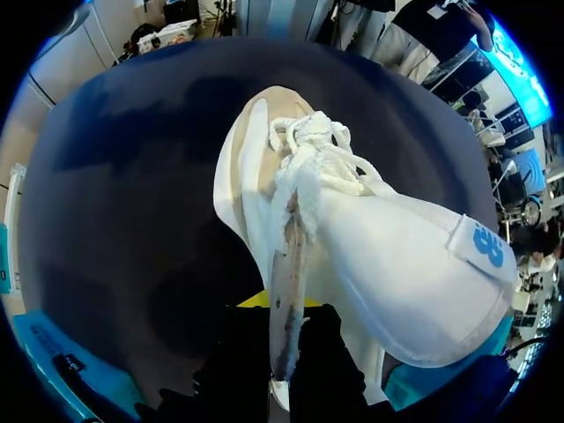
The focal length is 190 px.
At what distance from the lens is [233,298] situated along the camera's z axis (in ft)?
0.586

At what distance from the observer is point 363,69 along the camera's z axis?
277 mm

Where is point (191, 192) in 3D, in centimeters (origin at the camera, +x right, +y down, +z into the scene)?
(-9.9, -2.6, 19.1)

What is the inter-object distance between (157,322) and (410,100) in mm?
605

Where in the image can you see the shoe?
(370,238)

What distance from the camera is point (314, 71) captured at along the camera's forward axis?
0.250 metres

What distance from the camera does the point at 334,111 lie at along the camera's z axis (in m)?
0.237

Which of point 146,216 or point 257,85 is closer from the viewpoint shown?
point 146,216

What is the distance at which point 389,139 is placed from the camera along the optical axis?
24.5 cm

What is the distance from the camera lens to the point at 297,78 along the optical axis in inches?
9.49

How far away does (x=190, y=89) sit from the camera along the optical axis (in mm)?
214

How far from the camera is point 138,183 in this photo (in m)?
0.183

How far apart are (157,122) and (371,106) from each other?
342 mm

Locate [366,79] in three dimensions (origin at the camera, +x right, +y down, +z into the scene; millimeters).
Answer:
(171, -272, 269)

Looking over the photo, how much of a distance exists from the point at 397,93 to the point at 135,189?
1.645 ft

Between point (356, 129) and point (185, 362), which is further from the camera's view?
point (356, 129)

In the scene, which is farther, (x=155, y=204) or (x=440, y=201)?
(x=440, y=201)

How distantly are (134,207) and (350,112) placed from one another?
0.331 meters
